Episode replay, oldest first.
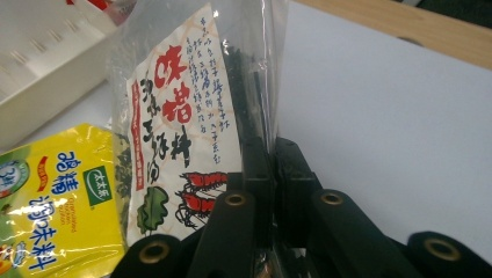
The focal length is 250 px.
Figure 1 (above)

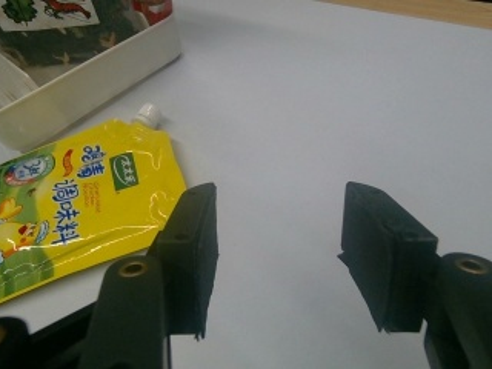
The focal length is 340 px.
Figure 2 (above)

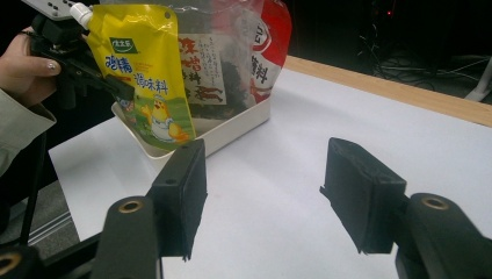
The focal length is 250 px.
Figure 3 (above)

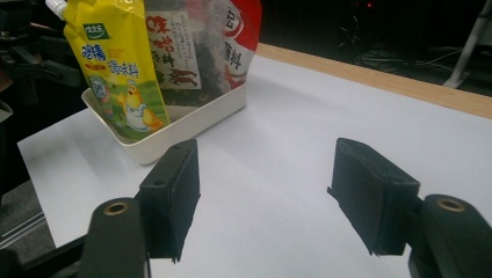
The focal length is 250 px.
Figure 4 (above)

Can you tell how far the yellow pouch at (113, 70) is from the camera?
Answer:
I'd say 30.7cm.
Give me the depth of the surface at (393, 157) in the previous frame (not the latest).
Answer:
It's roughly 34.2cm from the lens.
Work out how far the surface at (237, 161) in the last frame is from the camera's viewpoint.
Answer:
Maybe 35.7cm.
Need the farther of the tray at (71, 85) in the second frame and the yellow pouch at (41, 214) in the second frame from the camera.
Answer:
The more distant is the tray.
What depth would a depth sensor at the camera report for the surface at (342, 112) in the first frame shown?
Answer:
The surface at (342, 112) in the first frame shown sits about 25.0cm away.
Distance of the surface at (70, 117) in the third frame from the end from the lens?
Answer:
It's about 33.1cm away.
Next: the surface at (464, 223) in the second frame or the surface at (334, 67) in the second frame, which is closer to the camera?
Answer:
The nearer one is the surface at (464, 223) in the second frame.
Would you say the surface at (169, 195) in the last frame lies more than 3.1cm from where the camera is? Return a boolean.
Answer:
true
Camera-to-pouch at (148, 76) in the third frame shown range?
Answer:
Estimated at 31.8cm.
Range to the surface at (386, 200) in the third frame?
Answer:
I'd estimate 6.8cm.
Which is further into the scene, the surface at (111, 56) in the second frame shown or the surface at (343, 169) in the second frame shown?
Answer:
Farther: the surface at (111, 56) in the second frame shown
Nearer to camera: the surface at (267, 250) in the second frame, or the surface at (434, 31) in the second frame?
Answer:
The surface at (267, 250) in the second frame.
